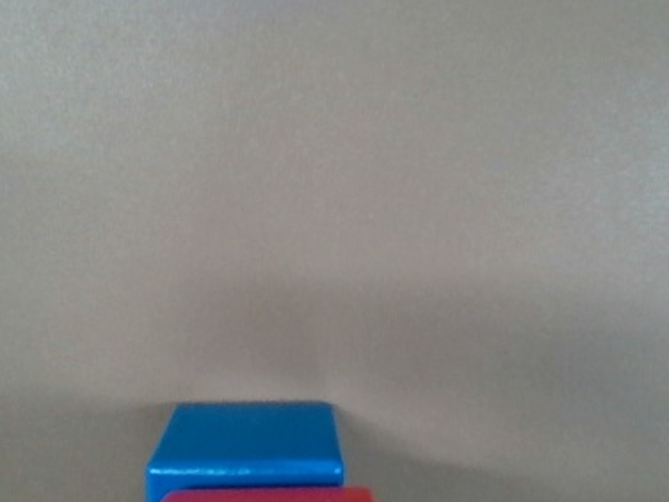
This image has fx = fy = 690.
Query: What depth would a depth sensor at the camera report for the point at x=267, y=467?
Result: About 17 cm
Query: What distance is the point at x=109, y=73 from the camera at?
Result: About 20 cm
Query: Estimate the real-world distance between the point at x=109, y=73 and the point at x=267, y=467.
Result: About 12 cm
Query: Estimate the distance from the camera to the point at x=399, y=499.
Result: About 22 cm
